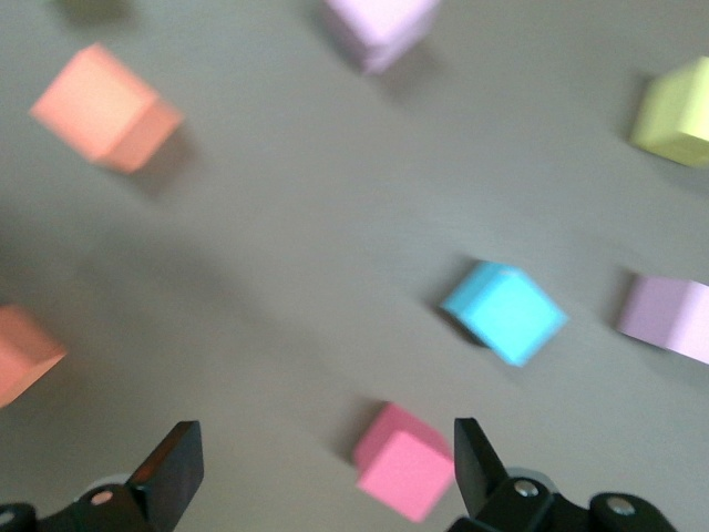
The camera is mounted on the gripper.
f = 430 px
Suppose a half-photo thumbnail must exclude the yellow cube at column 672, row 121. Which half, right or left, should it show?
left
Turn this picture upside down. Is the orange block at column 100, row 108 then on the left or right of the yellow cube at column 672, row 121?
right
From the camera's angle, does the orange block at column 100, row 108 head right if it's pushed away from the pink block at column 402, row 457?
no
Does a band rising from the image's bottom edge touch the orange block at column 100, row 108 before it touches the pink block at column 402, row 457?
no
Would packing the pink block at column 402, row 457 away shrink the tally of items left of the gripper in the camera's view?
no
